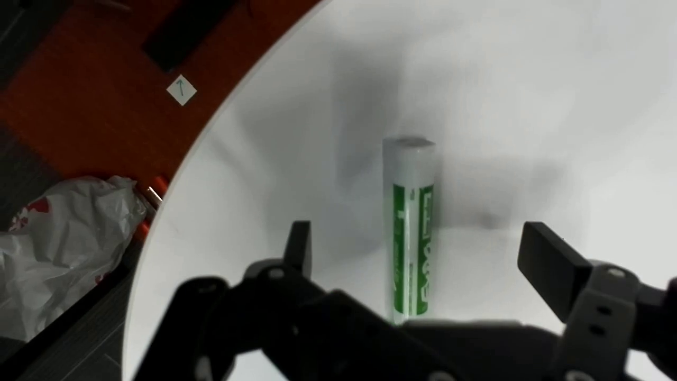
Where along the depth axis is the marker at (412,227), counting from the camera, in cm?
approximately 16.7 cm
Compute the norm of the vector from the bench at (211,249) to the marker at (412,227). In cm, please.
approximately 9.9 cm
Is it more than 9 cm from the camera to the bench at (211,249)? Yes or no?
yes
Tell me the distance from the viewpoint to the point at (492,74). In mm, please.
approximately 166 mm
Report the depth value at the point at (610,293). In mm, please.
approximately 103 mm
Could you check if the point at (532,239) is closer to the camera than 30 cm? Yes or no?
yes
